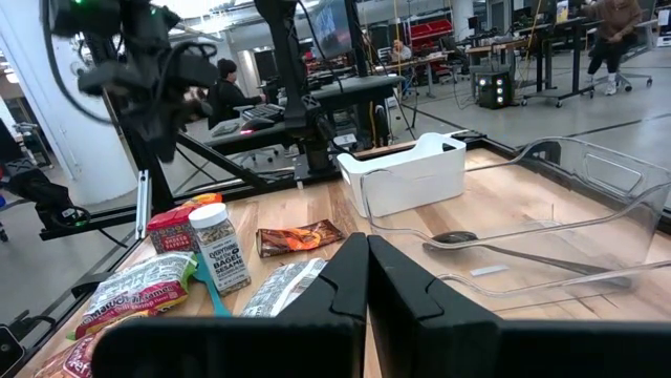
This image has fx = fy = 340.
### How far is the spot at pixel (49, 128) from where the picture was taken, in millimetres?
3282 millimetres.

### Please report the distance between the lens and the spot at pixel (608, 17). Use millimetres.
3480 millimetres.

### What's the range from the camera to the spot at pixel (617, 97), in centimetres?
377.4 centimetres.

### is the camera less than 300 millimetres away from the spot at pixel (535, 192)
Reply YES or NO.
NO.

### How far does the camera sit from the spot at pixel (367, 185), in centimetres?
51.8 centimetres.

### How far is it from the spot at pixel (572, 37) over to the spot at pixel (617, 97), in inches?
33.9 inches.

